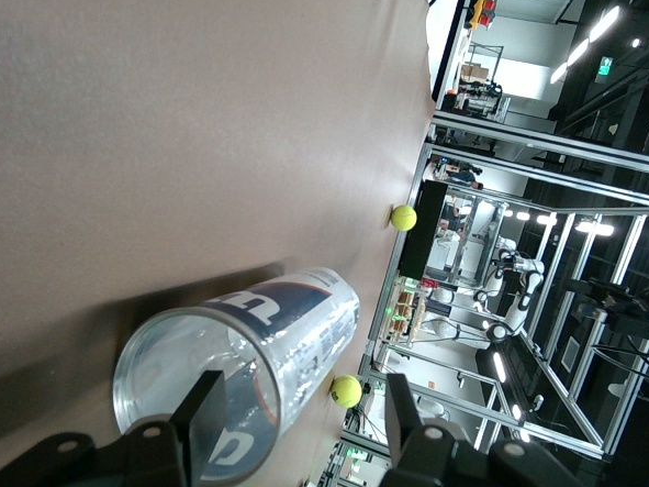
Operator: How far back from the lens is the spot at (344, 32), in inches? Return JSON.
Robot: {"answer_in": 13}
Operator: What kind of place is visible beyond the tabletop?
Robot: It looks like an indoor robotics lab or workshop with metal frames and robot arms.
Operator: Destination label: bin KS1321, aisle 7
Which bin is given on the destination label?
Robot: The destination label gives bin KS1321.
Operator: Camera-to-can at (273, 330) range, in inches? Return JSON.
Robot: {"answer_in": 7}
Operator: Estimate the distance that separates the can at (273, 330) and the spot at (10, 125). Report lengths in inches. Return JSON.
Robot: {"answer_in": 5}
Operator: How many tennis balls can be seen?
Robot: Two tennis balls.
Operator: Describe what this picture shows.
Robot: A sideways view from a gripper shows a clear cylindrical container with a blue and white label and two yellow-green tennis balls on a plain tabletop, with robot arms and metal frames in the background.
